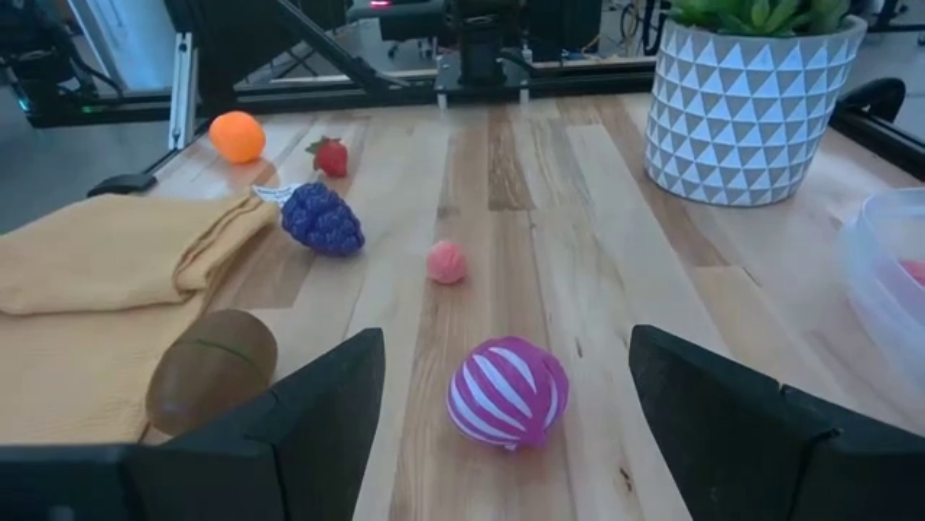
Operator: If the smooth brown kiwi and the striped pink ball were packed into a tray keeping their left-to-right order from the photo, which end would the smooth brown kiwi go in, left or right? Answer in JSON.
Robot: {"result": "left"}
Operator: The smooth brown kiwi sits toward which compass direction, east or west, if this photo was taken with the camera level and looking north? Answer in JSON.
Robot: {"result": "west"}
